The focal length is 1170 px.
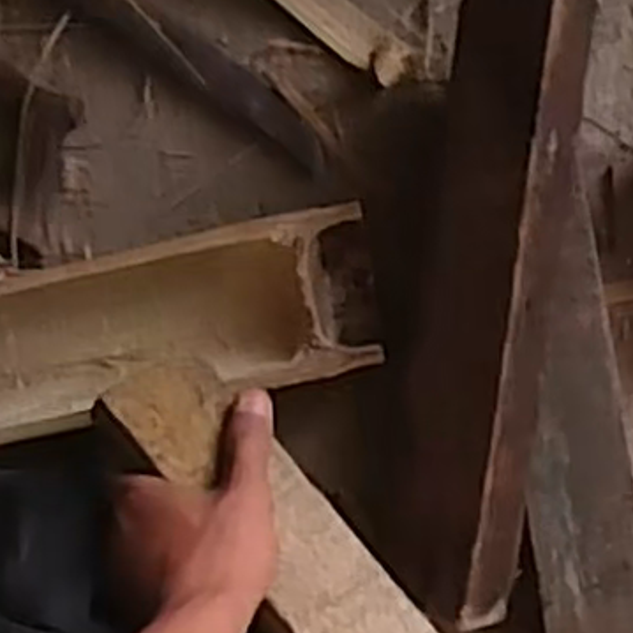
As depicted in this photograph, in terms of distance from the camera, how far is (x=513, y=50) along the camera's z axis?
1.941 feet

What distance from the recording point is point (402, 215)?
66.3 centimetres

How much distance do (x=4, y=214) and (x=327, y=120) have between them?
0.675 ft

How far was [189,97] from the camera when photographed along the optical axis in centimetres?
73.7

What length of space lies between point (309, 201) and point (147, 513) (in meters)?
0.235

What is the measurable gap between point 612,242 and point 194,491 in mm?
282

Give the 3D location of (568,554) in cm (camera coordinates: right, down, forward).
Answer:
(13.3, 12.5, 60.1)

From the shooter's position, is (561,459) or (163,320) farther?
(163,320)

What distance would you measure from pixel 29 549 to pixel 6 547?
1.7 cm

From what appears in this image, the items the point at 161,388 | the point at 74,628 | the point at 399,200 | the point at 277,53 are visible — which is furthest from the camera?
the point at 277,53

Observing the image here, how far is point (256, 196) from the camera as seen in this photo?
28.37 inches

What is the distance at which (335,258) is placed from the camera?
2.237 ft

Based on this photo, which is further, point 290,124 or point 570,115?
point 290,124

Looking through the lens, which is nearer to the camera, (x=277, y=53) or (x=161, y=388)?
(x=161, y=388)

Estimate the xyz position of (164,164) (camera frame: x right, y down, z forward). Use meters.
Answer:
(-0.093, -0.094, 0.740)

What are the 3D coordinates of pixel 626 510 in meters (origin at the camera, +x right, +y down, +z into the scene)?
(0.164, 0.102, 0.600)

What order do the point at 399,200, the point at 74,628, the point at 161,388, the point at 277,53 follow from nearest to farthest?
the point at 74,628 < the point at 161,388 < the point at 399,200 < the point at 277,53

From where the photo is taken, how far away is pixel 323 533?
0.577 metres

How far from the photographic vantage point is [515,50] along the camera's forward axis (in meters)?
0.592

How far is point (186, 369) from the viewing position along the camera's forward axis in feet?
1.988

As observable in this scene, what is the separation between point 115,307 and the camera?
70.1 cm

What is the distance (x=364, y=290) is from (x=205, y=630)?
25.4 cm

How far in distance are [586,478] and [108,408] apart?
0.250 metres
